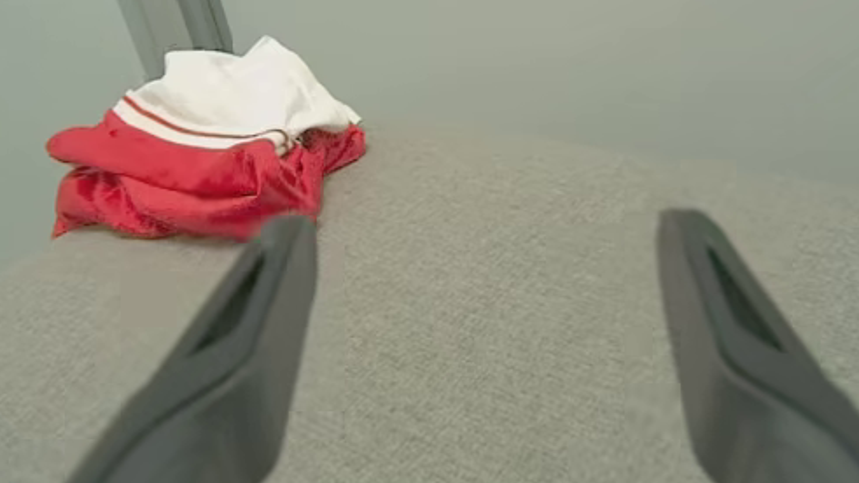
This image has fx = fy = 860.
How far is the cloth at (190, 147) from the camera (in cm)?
53.5
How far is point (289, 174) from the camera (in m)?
0.445
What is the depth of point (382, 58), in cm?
101.4
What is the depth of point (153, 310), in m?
0.411
